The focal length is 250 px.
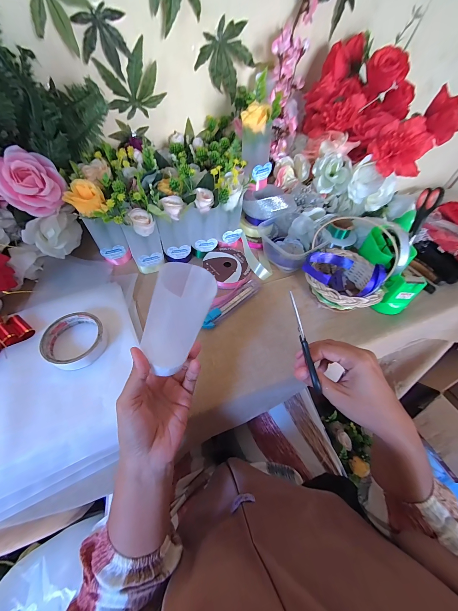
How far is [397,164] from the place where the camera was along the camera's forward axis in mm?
447

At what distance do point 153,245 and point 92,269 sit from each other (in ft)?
0.433

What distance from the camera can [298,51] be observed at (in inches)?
17.58

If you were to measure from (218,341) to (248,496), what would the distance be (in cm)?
21.3

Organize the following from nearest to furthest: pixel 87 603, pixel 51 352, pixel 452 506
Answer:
pixel 87 603 → pixel 452 506 → pixel 51 352

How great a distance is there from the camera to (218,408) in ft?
1.151

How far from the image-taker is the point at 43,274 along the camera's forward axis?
450 mm

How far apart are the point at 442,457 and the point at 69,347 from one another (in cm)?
84.6

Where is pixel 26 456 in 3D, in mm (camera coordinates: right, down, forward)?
(-245, 184, 297)

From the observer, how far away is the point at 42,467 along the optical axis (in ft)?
0.962

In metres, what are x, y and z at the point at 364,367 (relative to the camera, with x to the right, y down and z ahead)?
(0.141, 0.065, 0.259)

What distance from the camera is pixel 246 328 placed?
41.9 centimetres

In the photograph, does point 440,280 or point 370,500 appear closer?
point 370,500

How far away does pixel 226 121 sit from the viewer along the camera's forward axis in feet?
1.716

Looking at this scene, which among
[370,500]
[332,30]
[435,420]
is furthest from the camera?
[435,420]

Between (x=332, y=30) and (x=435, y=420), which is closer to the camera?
(x=332, y=30)

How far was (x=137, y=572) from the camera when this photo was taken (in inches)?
9.53

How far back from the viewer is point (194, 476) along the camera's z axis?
40.2 cm

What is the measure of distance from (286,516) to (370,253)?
43.2 cm

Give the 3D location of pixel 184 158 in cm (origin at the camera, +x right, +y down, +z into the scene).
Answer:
(-8.7, -28.9, 48.8)

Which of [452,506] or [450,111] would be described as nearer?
[452,506]

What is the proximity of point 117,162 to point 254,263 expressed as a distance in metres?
0.299

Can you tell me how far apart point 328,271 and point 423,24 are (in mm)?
660
